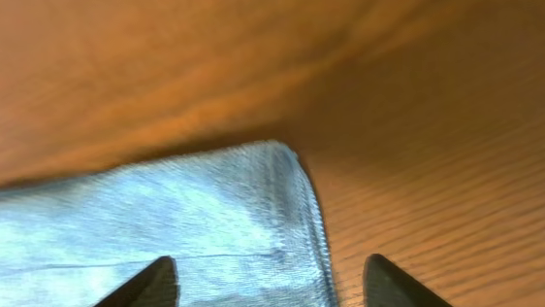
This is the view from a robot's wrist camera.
- Is the arm lined up on the blue cloth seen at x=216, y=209, give or take 2 cm? (yes/no)
= no
- What's the approach-axis offset to the blue cloth from the fingertips, in cm? Digits only.
= 8.3
